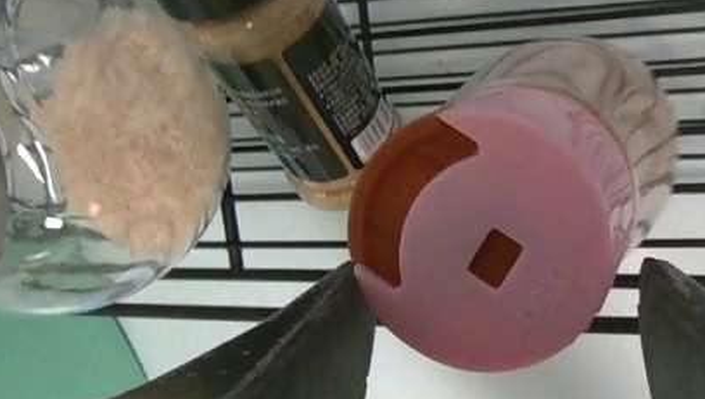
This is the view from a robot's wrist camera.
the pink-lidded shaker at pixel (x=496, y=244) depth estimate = 121 millimeters
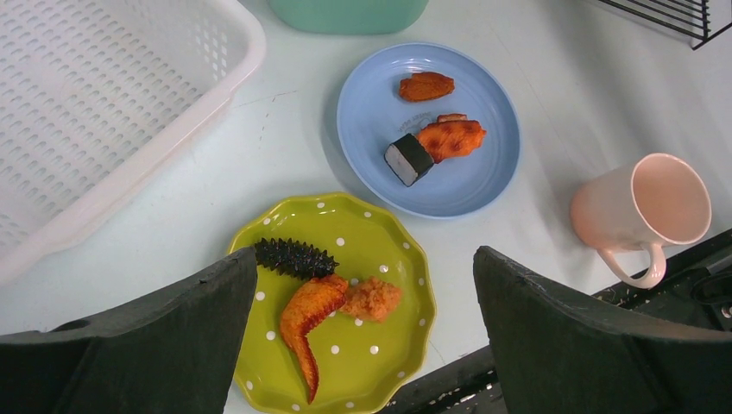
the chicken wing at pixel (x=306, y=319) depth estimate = 297 millimeters
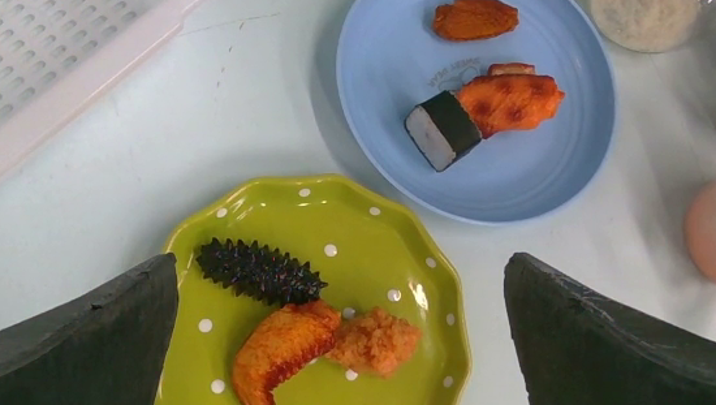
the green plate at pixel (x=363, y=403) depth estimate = 331 millimeters
